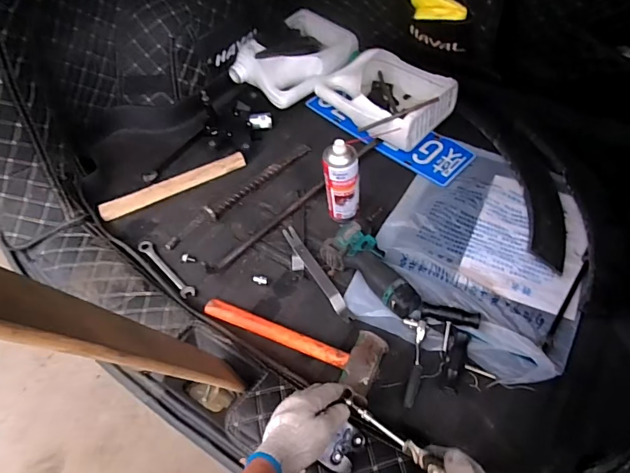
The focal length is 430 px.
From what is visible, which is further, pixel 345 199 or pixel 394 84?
pixel 394 84

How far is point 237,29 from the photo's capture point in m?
1.104

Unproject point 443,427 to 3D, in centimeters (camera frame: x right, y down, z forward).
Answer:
(19.3, 28.5, 62.5)

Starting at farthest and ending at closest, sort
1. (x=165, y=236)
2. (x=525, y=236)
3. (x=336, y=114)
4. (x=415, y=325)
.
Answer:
(x=336, y=114)
(x=165, y=236)
(x=525, y=236)
(x=415, y=325)

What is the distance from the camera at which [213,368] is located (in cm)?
62.5

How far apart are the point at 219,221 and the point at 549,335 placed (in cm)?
65.2

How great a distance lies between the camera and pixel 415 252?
812 millimetres

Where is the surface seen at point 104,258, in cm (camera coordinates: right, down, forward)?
(-38.0, 4.1, 82.5)

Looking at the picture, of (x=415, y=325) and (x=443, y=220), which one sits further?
(x=443, y=220)

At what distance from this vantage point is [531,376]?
613 millimetres

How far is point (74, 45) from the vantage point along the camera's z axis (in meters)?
0.917

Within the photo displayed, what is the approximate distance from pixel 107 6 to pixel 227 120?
1.048 feet

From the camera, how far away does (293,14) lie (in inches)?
46.36

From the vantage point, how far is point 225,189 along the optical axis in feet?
3.131

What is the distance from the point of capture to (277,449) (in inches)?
18.84

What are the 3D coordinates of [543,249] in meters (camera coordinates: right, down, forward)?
(0.421, 0.024, 0.751)

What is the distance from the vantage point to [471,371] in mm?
660

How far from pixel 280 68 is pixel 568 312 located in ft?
2.750

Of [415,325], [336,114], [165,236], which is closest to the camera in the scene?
[415,325]

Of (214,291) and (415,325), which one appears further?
(214,291)

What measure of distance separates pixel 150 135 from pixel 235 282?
45.1 centimetres

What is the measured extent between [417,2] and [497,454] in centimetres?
81.6

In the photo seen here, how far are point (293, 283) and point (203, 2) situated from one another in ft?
2.290
